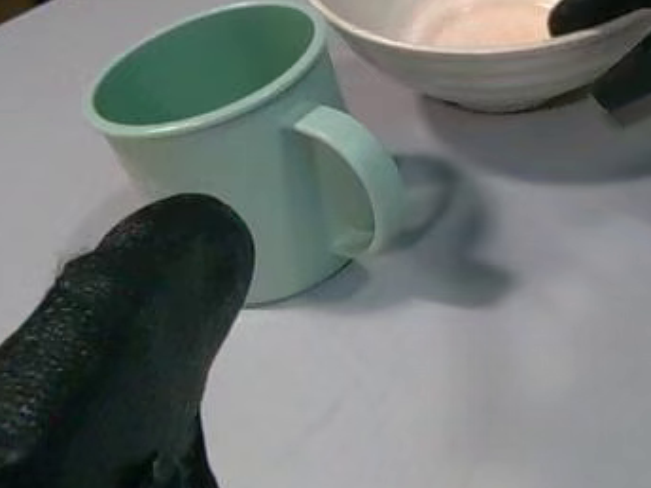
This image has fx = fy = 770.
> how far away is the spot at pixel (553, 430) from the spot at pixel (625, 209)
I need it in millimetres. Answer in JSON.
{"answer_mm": 92}
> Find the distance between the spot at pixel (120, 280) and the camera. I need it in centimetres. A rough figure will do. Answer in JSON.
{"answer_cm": 8}
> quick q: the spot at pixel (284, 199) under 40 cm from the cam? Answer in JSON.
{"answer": true}
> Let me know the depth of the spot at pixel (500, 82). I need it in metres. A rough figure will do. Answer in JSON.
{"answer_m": 0.28}
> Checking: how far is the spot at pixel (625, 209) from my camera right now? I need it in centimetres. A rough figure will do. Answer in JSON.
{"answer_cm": 27}
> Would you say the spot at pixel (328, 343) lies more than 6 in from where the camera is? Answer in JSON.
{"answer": true}
